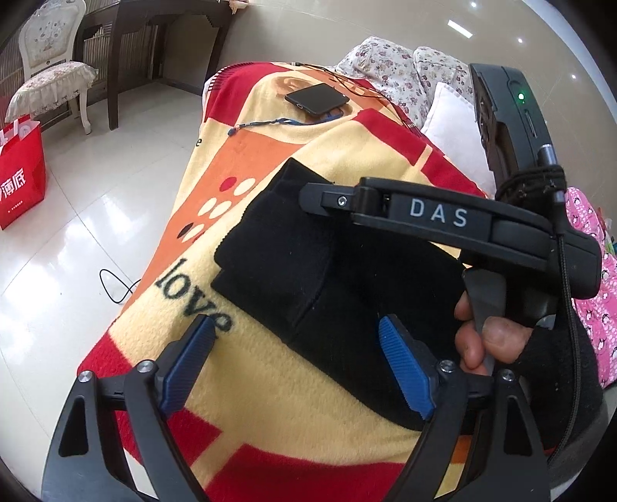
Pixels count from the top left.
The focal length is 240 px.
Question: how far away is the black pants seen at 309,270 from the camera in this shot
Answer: I'd estimate 11.0 cm.

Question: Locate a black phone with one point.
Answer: 317,99

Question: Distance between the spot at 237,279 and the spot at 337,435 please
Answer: My estimate is 9.9 cm.

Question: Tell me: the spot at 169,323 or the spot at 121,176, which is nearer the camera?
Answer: The spot at 169,323, by the look of it.

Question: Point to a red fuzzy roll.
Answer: There isn't a red fuzzy roll in this view.

